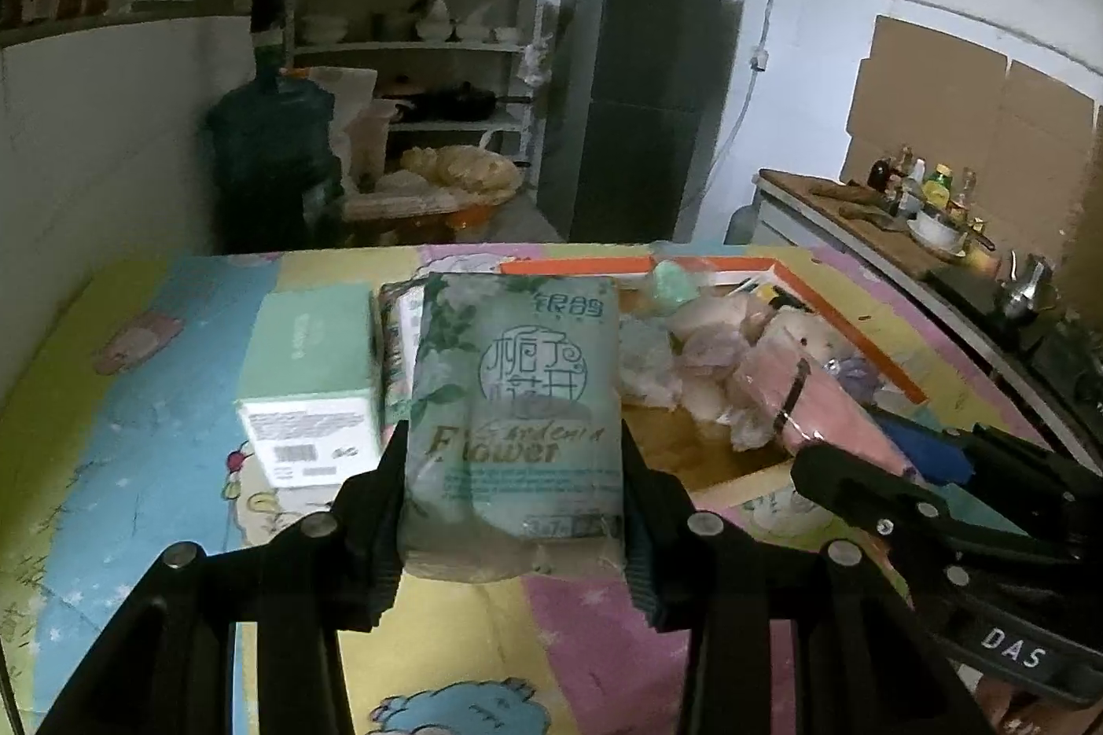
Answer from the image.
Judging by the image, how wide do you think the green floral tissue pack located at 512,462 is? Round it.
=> About 5 centimetres across.
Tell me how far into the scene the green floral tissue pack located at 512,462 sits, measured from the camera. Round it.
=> Around 9 centimetres.
